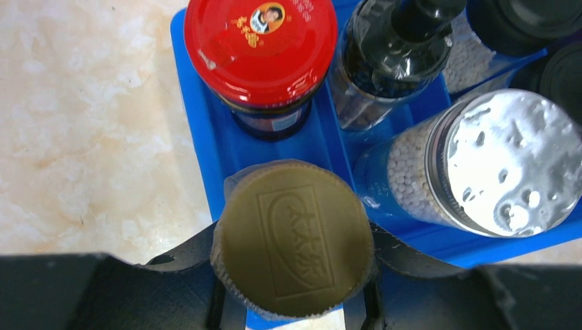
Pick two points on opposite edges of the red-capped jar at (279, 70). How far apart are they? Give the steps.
True size ≈ 5.5 cm
Endpoints: (196, 70), (327, 70)
Apparent size = 327 − 196 = 131 px
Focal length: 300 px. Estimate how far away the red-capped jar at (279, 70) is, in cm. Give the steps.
Depth = focal length × true size / apparent size = 300 × 5.5 / 131 = 12.6 cm
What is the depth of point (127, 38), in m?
0.262
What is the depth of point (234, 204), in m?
0.080
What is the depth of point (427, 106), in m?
0.236
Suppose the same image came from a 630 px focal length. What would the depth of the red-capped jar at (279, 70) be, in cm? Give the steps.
Depth = focal length × true size / apparent size = 630 × 5.5 / 131 = 26.5 cm
